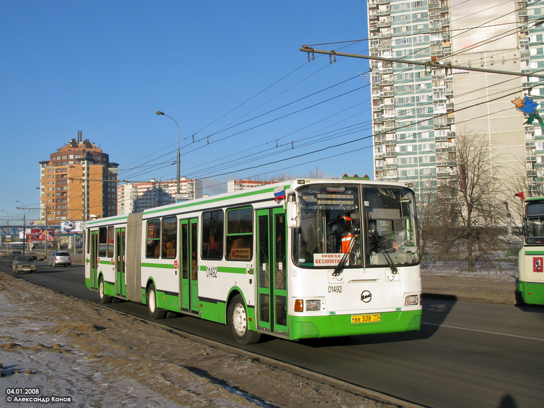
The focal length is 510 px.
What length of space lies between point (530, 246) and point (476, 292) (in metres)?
5.37

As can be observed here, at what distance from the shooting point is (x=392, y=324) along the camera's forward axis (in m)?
8.70

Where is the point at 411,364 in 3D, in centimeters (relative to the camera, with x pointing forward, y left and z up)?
(820, -226, -259)

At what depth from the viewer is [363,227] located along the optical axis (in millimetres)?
8633

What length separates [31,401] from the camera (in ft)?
19.1

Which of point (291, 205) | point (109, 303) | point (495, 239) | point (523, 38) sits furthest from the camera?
point (523, 38)

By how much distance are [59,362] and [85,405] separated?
260cm

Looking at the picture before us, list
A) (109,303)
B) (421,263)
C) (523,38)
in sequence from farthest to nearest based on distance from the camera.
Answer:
1. (523,38)
2. (421,263)
3. (109,303)

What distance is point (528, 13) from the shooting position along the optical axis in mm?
69438

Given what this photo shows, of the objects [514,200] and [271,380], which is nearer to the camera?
[271,380]

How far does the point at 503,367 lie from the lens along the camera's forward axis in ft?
25.8

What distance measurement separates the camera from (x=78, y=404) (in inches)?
228

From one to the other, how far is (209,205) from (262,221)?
2564 millimetres

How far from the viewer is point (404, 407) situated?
5676 millimetres

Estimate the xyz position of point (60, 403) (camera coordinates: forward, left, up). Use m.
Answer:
(5.79, 2.41, -2.27)

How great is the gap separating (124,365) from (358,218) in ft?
14.5

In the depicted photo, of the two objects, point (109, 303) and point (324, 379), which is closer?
point (324, 379)

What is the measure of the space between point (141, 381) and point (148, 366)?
725 mm

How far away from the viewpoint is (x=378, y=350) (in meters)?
9.38

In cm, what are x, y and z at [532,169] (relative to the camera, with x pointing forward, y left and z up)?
(6906, -3537, 466)

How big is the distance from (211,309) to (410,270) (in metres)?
4.58

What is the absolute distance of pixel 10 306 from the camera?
1703 cm

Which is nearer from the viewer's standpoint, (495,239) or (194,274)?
(194,274)
